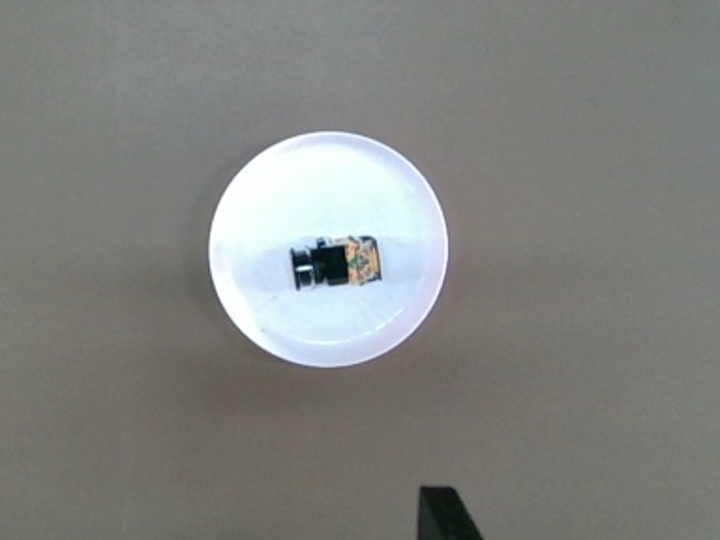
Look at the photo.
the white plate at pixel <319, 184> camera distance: 22.4 inches
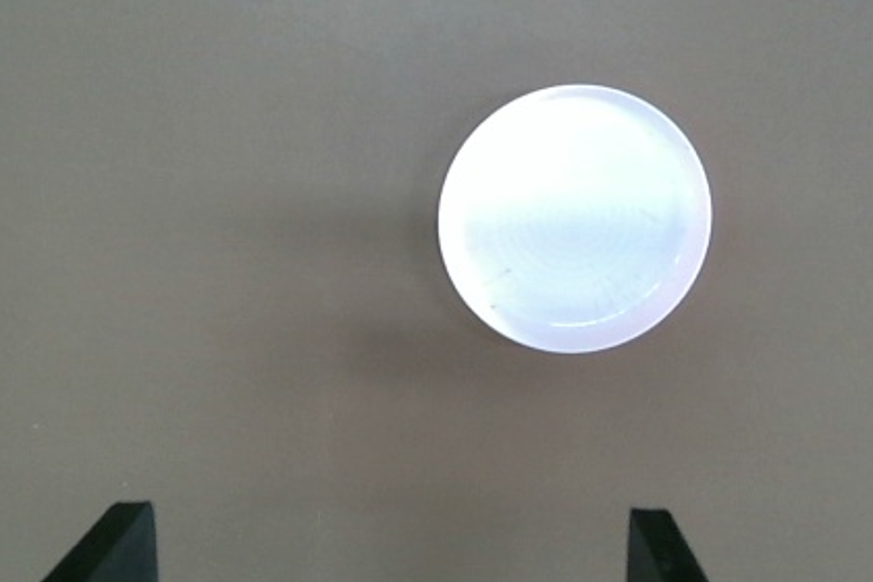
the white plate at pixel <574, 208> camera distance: 21.9 inches
